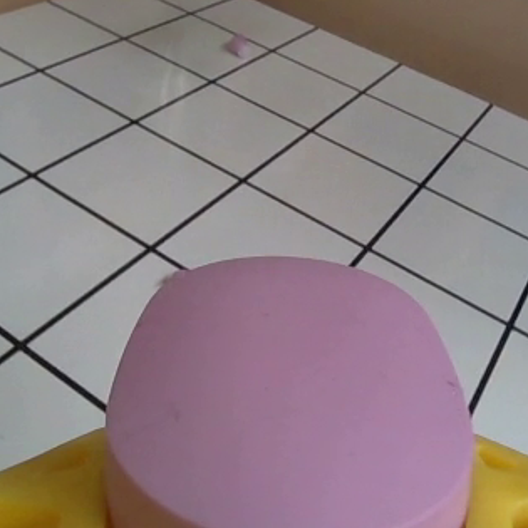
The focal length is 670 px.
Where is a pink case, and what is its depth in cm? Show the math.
Position in the image: (290, 436)
Edge pixels: (106, 442), (473, 442)
Size in pixels = 473 - 106 = 367 px
Real size ~ 3.7 cm
Depth = focal length * real size / size in pixels = 670 * 3.7 / 367 = 6.8 cm
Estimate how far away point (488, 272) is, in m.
0.441
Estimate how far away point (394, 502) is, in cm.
6.0
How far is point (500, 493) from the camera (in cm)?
7.0
